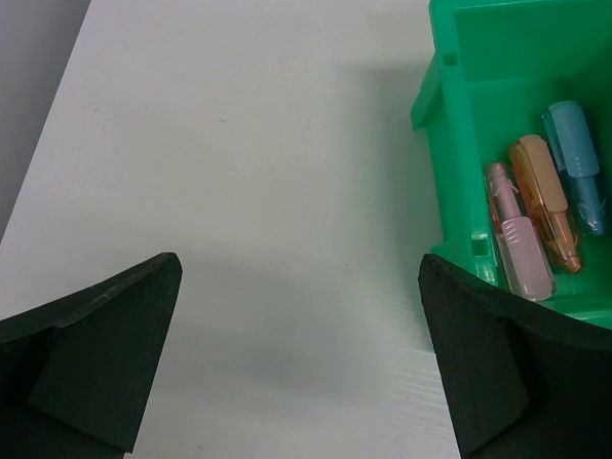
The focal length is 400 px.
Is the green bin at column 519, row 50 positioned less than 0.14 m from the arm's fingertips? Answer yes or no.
No
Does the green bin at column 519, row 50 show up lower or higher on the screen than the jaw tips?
Higher
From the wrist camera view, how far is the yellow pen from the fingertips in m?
0.165 m
